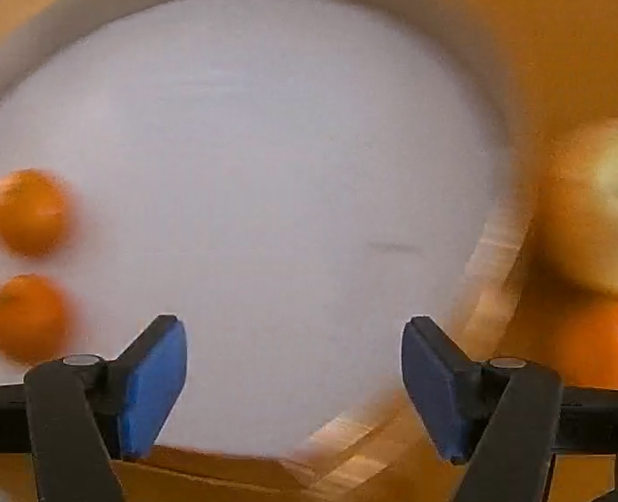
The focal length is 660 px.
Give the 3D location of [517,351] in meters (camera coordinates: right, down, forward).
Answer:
(0.096, 0.047, 0.294)

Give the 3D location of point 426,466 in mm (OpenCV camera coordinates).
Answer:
(51, 94, 275)

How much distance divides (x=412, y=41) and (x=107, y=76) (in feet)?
0.664

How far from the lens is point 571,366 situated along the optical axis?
26.1 cm

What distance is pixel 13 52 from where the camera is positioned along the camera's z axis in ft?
1.380

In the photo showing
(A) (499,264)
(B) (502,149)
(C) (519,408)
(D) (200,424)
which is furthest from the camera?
(B) (502,149)

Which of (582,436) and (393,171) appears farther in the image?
(393,171)

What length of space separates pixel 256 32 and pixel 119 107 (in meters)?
0.100

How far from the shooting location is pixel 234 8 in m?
0.429

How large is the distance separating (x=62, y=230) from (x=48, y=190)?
2.3cm

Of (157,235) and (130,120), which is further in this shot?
(130,120)

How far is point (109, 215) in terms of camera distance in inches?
14.15

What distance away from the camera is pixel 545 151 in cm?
34.9

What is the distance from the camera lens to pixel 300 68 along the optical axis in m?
0.389

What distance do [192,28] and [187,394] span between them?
0.254 meters

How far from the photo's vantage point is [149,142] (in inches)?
15.07

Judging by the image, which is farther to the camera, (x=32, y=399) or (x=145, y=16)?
(x=145, y=16)

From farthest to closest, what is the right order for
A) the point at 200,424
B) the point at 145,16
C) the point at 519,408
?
1. the point at 145,16
2. the point at 200,424
3. the point at 519,408

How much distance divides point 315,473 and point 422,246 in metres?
0.137

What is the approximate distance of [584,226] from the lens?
0.258 m

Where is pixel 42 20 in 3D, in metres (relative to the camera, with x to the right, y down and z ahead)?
(-0.189, -0.160, 0.421)

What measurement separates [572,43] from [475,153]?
5.05 inches

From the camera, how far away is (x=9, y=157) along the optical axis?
40.0 centimetres
